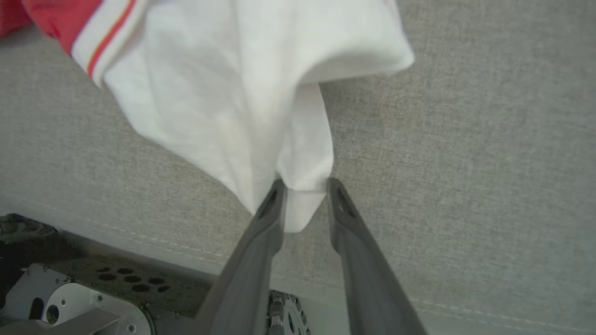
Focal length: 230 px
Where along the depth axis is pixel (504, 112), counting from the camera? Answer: Somewhere near 8.8 centimeters.
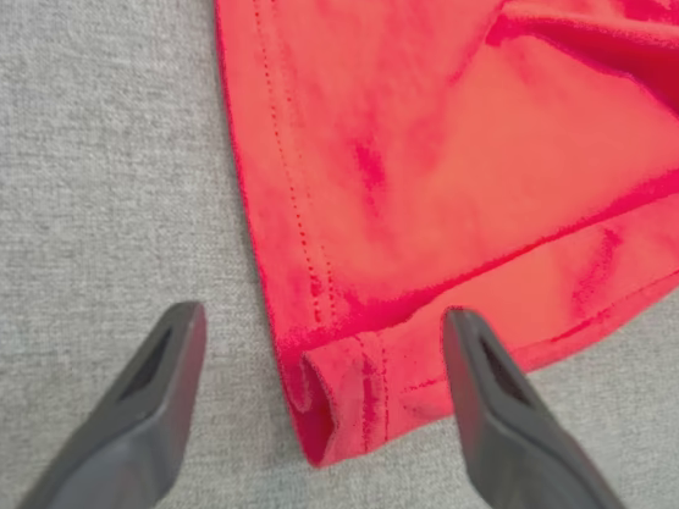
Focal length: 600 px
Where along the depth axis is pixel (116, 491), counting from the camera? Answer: Somewhere near 7.0 centimeters.
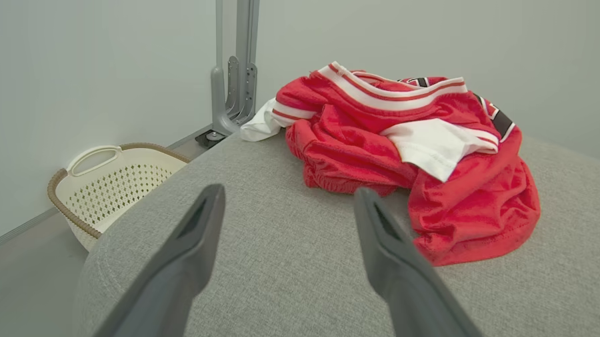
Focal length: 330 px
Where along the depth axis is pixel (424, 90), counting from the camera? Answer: Somewhere near 27.9 centimeters.
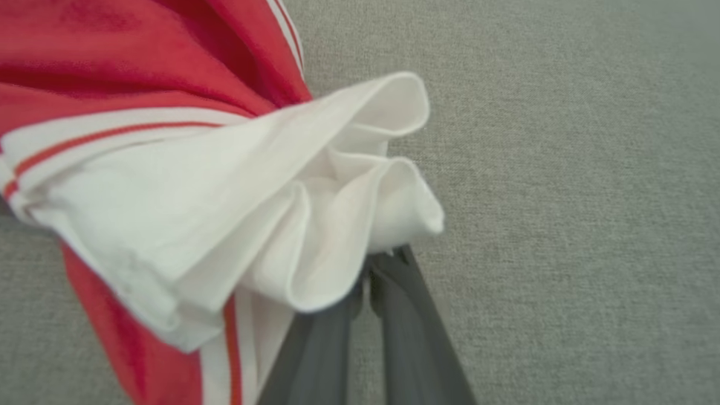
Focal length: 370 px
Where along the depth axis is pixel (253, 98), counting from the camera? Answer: Somewhere near 11.4 centimeters.
